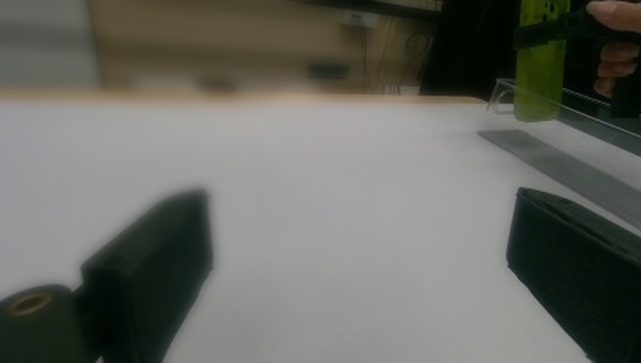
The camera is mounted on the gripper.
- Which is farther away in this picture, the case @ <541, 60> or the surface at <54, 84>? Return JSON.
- {"value": "surface at <54, 84>"}
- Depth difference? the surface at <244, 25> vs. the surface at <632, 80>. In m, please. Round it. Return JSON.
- {"value_m": 1.0}
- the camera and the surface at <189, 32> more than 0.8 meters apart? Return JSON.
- {"value": true}
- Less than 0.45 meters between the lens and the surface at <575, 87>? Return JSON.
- {"value": false}
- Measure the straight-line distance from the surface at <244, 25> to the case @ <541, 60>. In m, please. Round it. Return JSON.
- {"value_m": 1.2}
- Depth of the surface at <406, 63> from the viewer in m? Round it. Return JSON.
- {"value_m": 1.7}
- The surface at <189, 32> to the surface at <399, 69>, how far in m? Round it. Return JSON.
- {"value_m": 1.0}
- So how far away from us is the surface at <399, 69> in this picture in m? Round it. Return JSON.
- {"value_m": 1.7}
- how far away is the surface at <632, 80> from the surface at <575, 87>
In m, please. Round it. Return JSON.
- {"value_m": 0.9}
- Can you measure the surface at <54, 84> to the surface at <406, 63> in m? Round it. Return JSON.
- {"value_m": 1.5}
